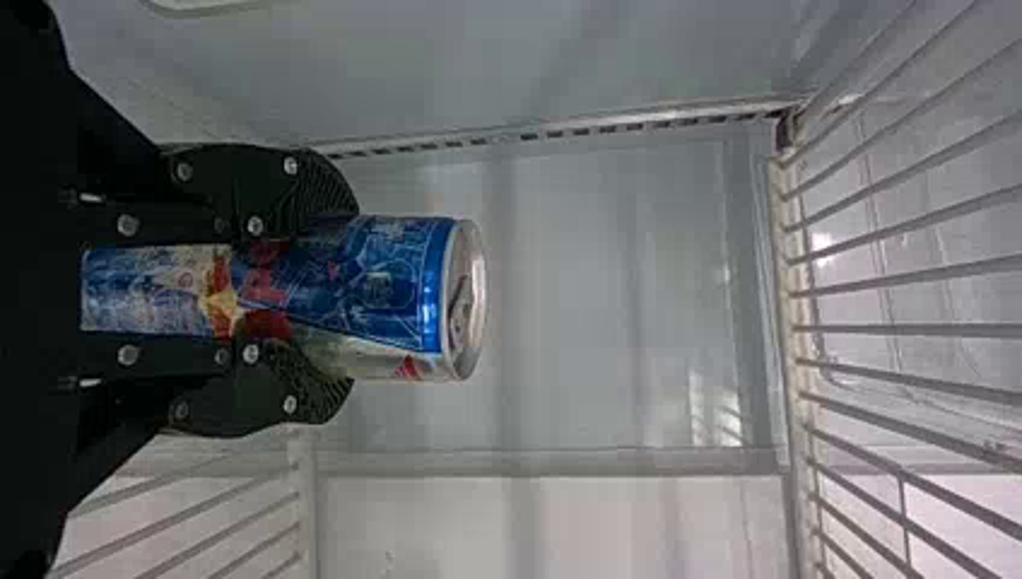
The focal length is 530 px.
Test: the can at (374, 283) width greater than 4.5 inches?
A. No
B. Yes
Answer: A
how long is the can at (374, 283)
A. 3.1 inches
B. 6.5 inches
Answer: A
